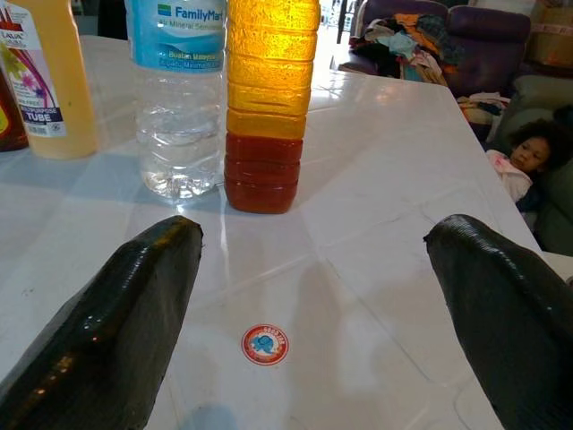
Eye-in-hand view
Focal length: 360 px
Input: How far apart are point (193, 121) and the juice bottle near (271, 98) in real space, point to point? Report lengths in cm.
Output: That's roughly 5.8 centimeters.
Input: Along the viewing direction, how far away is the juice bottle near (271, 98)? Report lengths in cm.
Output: Depth: 22.6 centimeters.
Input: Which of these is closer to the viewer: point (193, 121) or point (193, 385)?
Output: Point (193, 385), it seems.
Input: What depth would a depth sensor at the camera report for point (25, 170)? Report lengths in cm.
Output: Approximately 29.1 centimeters.
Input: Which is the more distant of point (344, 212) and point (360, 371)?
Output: That would be point (344, 212).
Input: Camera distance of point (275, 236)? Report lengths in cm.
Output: About 25.6 centimeters from the camera.
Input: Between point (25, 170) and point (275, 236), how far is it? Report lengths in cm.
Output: Around 21.1 centimeters.
